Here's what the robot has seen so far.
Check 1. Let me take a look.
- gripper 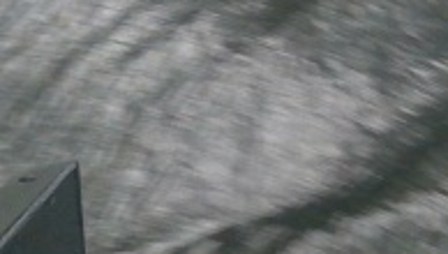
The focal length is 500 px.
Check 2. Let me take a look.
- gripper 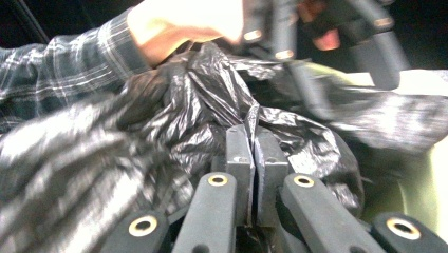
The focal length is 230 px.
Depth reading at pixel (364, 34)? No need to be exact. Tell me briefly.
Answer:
The depth is 165 mm.
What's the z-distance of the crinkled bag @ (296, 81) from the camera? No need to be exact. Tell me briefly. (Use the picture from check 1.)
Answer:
164 mm, roughly.
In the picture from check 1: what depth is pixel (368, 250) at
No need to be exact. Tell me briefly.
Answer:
Approximately 135 mm.
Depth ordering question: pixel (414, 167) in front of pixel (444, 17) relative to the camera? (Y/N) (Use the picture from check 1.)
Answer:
Y
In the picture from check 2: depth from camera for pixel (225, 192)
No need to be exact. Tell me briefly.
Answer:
Estimated at 68 mm.
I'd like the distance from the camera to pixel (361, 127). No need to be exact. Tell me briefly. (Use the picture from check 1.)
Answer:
Roughly 156 mm from the viewpoint.
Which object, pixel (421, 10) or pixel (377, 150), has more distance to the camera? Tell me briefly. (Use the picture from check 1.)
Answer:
Pixel (421, 10).
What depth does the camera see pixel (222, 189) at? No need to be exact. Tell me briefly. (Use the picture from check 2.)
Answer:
The camera is 70 mm from pixel (222, 189).
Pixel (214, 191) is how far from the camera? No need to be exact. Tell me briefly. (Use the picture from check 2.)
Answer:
69 mm or so.
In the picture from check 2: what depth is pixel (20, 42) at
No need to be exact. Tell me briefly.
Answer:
The camera is 959 mm from pixel (20, 42).
